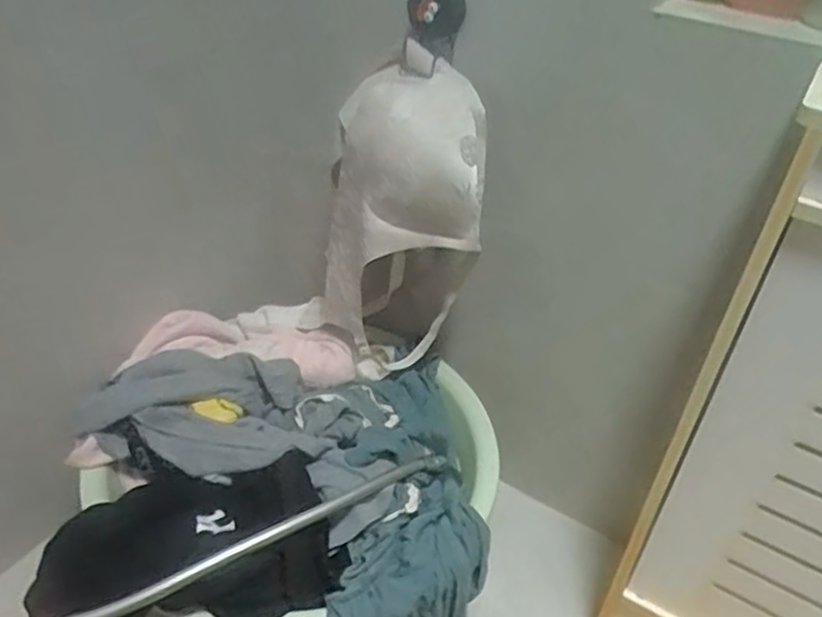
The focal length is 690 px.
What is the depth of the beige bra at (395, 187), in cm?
80.5
